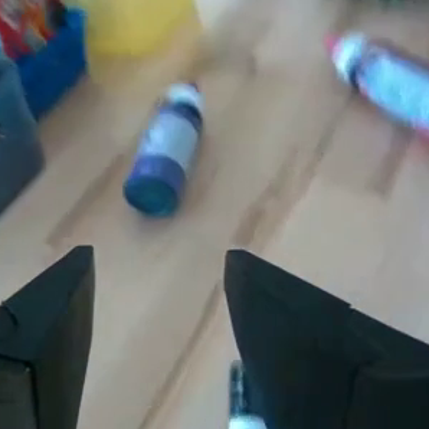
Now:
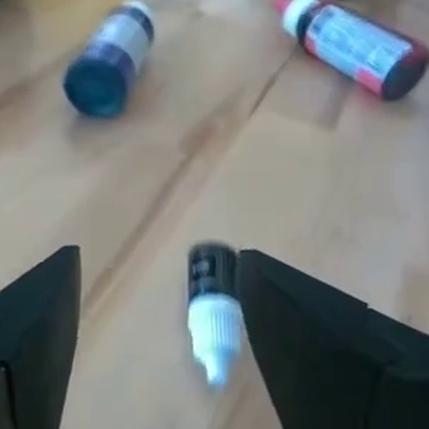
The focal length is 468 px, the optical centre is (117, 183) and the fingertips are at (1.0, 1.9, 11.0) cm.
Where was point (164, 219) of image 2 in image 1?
[217, 322]
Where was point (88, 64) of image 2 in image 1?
[138, 180]
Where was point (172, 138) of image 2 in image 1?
[225, 233]
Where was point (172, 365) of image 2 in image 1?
out of view
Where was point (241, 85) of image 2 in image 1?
[294, 149]
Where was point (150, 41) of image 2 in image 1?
[199, 130]
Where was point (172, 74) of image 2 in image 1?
[226, 152]
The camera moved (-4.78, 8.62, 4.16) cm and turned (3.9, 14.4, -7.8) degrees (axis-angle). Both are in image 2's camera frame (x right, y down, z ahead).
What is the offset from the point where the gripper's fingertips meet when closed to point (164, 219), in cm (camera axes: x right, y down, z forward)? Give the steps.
In image 1: (217, 322)
Lens distortion: small
Without the rotation = (217, 322) rotated by (-3.9, -14.4, 7.8) degrees = (77, 359)
Disparity in y = 359 - 219 = 140 px
Pixels from centre = 359 - 183 = 176 px
Depth = (focal length * move down - pixels from centre * move ahead) / disparity = (468 * 8.62 - 176 * 4.16) / 140 = (4034.16 - 732.16) / 140 = 3302 / 140 = 23.6 cm
Right of the camera = (x - centre x) * depth / focal length = (164 - 117) * 23.6 / 468 = 2.4 cm
Down from the camera = (y - centre y) * depth / focal length = (219 - 183) * 23.6 / 468 = 1.8 cm
From the fingertips = (right, down, depth) - fingertips = (2.4, 1.8, 23.6) - (1.0, 1.9, 11.0) = (1.4, -0.1, 12.6) cm
Between the fingers? no
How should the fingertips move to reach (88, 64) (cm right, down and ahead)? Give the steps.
In image 1: (138, 180)
Lens distortion: small
Without the rotation = (138, 180) rotated by (-3.9, -14.4, 7.8) degrees = (17, 207)
Disparity in y = 207 - 64 = 143 px
Pixels from centre = 207 - 183 = 24 px
Depth = (focal length * move down - pixels from centre * move ahead) / disparity = (468 * 8.62 - 24 * 4.16) / 143 = (4034.16 - 99.84) / 143 = 3934.32 / 143 = 27.5 cm
Right of the camera = (x - centre x) * depth / focal length = (88 - 117) * 27.5 / 468 = -1.7 cm
Down from the camera = (y - centre y) * depth / focal length = (64 - 183) * 27.5 / 468 = -7.0 cm
From the fingertips = (right, down, depth) - fingertips = (-1.7, -7.0, 27.5) - (1.0, 1.9, 11.0) = (-2.7, -8.9, 16.5) cm
Between the fingers? no
